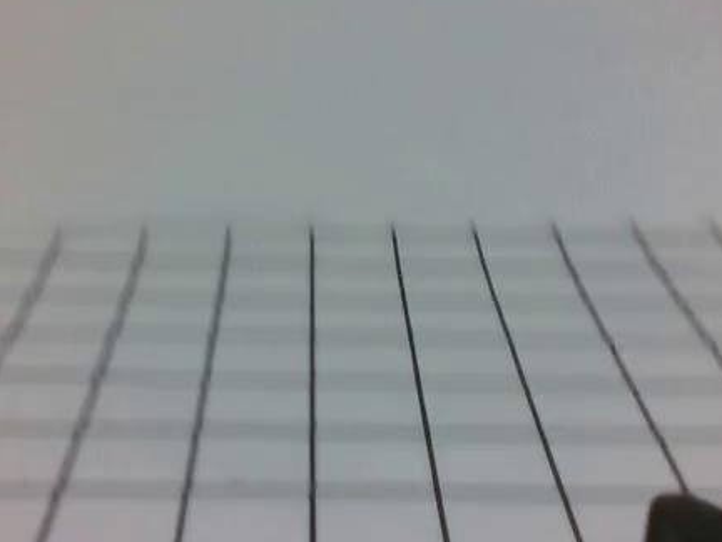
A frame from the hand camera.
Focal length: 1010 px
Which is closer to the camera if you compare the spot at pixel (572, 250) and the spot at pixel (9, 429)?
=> spot at pixel (9, 429)
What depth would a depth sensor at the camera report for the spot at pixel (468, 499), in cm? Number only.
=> 41.5
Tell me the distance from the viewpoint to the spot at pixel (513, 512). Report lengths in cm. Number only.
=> 40.9
